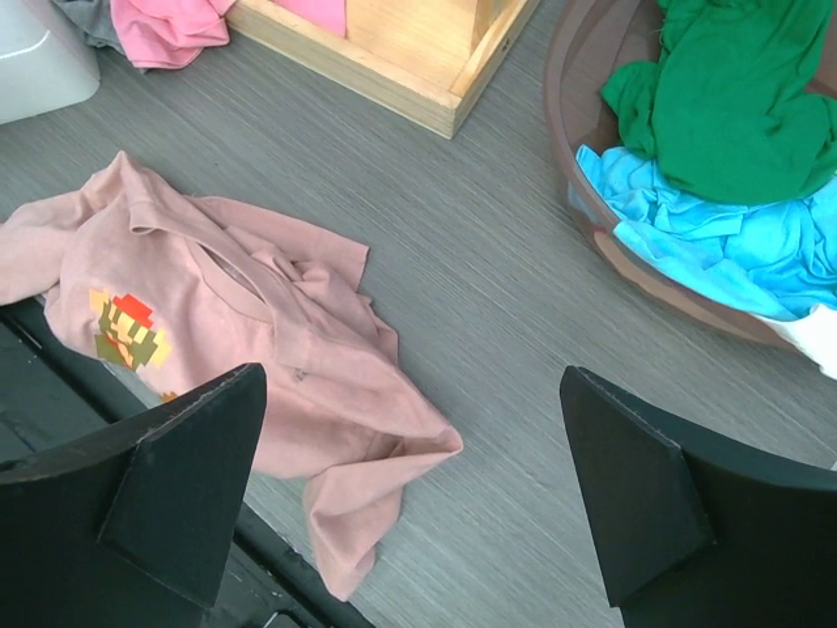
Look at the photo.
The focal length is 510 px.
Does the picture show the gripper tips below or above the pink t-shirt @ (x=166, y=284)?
below

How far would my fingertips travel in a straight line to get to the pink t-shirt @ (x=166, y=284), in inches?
14.1 inches

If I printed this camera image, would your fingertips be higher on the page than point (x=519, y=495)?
yes

